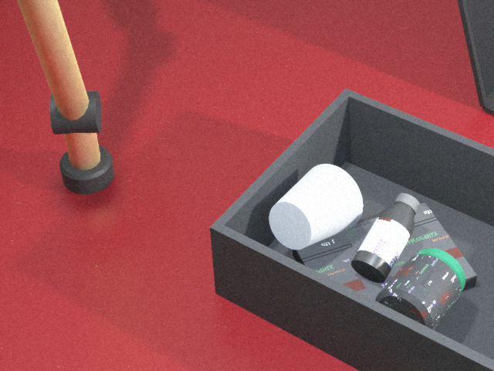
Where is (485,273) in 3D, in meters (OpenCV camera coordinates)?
(0.297, 0.110, 1.344)

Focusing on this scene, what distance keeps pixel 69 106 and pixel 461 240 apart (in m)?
0.527

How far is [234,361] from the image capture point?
4.154 ft

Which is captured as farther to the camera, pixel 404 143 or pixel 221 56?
pixel 221 56

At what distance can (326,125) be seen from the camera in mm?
1390

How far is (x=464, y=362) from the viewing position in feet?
3.680

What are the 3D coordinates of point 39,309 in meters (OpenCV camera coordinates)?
(-0.255, 0.153, 1.331)

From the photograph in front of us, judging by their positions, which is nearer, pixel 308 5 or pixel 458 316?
pixel 458 316

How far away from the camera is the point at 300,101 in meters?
1.594

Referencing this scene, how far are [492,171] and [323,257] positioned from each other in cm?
23.5

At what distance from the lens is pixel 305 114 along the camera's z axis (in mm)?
1573

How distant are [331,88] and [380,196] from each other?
0.238 metres

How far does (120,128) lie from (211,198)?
0.199 m

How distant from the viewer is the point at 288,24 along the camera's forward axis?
1.730 metres

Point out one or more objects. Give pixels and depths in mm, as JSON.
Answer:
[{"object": "bottle", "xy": [386, 239], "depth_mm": 1286}]

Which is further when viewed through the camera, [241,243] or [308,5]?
[308,5]

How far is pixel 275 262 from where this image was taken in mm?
1219

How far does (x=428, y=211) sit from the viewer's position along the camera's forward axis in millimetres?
1391
